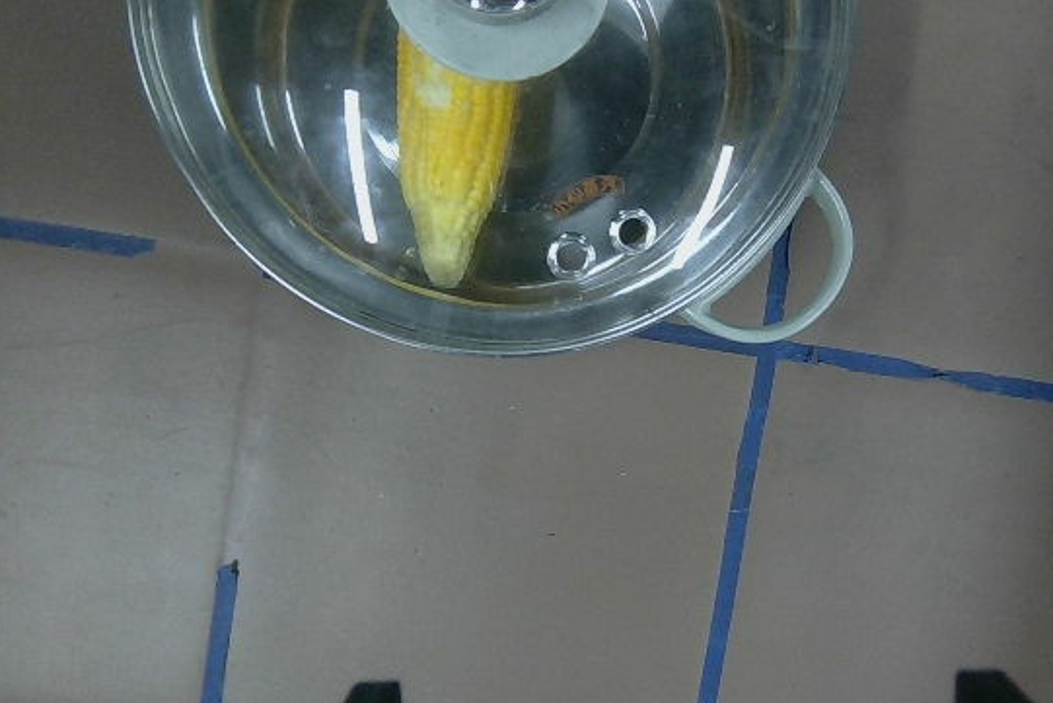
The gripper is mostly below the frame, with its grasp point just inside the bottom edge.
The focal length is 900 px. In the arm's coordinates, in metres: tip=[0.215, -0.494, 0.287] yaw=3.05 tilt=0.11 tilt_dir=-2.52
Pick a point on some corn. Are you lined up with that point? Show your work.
Corn: pixel (456, 119)
Spot straight below the gripper: (582, 474)
Offset right in the image ≈ -0.052 m
Offset up in the image ≈ 0.151 m
Image right, in the arm's axes = (cos(yaw), sin(yaw)) = (cos(3.05), sin(3.05)) = (-0.996, 0.091)
Image up, in the arm's axes = (-sin(yaw), cos(yaw)) = (-0.091, -0.996)
Move = offset right × image right + offset up × image up = -0.052 × (-0.996, 0.091) + 0.151 × (-0.091, -0.996) = (0.038, -0.155) m
New position = tip + move = (0.215, -0.494) + (0.038, -0.155) = (0.253, -0.649) m
Distance to move = √(0.038² + (-0.155)²) = 0.160 m
Lined up (within 0.02 m)? 0.160 ≥ 0.02, so no
